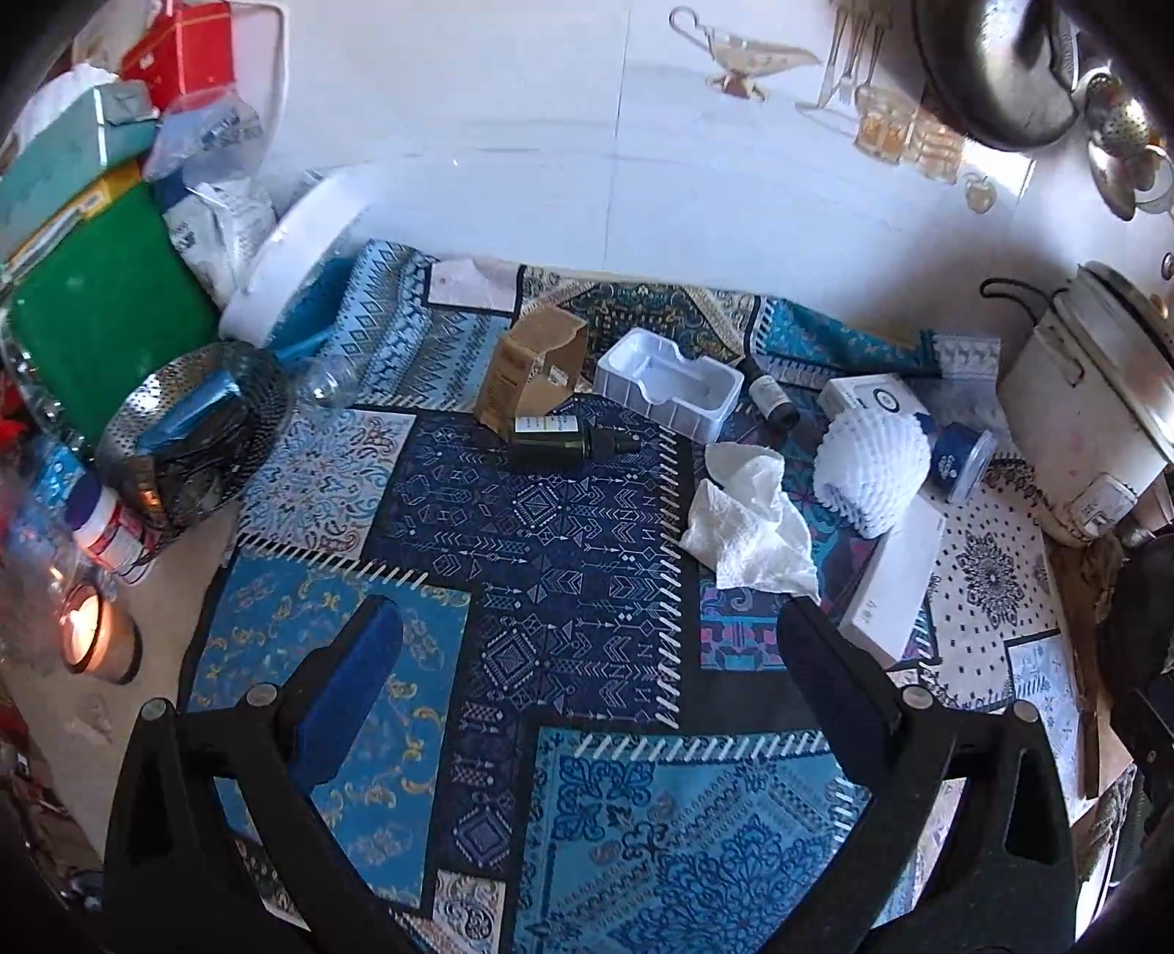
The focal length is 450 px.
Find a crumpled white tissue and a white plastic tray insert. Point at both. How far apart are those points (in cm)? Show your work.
Crumpled white tissue: at (749, 525), depth ~ 26.7 cm
White plastic tray insert: at (668, 382), depth ~ 37.7 cm
Offset in the image plane ~ 11.5 cm
Depth offset = 37.7 - 26.7 = 11.0 cm
Distance = sqrt(offset in the image plane**2 + depth offset**2) = sqrt(11.5**2 + 11.0**2) = 15.9 cm
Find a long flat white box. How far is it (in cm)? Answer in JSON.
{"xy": [896, 580], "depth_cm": 25.3}
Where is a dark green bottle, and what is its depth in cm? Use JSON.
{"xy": [566, 445], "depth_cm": 30.2}
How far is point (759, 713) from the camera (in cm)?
21.7
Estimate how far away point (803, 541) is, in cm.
26.6
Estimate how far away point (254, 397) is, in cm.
27.5
